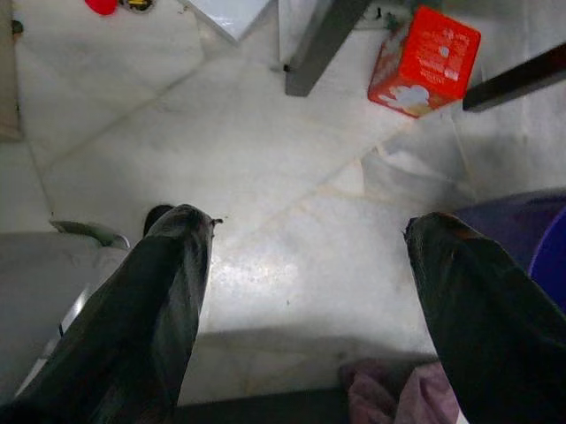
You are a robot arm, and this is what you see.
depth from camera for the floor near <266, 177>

623 mm

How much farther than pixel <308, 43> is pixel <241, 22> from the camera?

120 mm

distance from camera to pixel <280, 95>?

613 mm

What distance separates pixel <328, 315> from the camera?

649 mm

